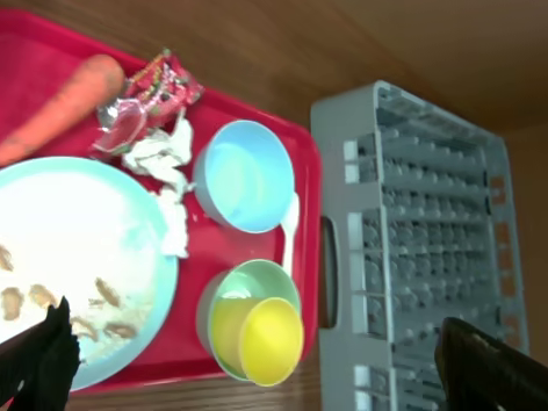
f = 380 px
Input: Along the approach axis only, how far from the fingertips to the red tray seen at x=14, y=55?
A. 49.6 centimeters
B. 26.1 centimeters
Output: B
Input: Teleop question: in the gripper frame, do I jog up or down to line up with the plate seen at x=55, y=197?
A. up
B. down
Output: B
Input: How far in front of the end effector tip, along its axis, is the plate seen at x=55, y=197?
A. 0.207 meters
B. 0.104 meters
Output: A
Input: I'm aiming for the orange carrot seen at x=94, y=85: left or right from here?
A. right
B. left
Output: B
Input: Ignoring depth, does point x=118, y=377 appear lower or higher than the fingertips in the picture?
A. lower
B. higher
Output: A
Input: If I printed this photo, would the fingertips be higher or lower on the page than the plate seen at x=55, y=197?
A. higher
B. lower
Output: B
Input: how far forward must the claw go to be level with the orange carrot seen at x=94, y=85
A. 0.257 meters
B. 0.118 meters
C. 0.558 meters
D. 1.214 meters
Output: A
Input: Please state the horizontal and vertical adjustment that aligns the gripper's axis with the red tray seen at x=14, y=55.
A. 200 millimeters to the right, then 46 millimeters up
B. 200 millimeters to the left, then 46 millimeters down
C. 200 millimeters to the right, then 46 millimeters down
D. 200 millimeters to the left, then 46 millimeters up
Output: D
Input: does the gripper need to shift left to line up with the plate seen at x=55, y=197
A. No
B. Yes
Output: B
